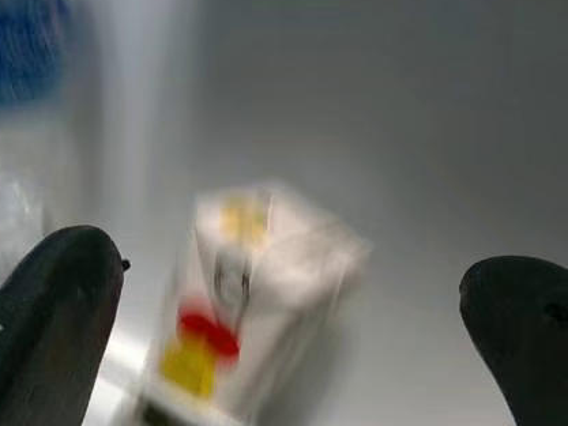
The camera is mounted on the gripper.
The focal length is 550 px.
Find the distance between the spot at pixel 11,287 and the camera. (Unit: inches)
Answer:
2.8in
Camera-to-spot at pixel 288,362 range? (Unit: inches)
Answer:
6.1in
I'd like the distance from the camera to the spot at pixel 200,309. (Unit: inches)
Answer:
5.6in
